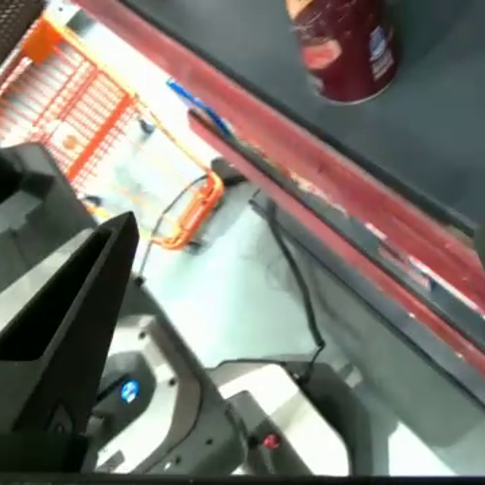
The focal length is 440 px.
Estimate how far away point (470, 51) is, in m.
0.297
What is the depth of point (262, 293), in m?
1.622
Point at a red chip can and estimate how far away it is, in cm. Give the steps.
Location: (344, 28)
Endpoints: (303, 58), (393, 29)
Span in pixels = √((393 - 303)² + (58 - 29)²) = 95 px
Real span ≈ 6.2 cm
Depth = focal length × real span / span in pixels = 440 × 6.2 / 95 = 28.7 cm
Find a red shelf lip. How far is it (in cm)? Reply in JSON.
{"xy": [267, 128], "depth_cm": 35.8}
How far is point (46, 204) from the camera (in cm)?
53.2
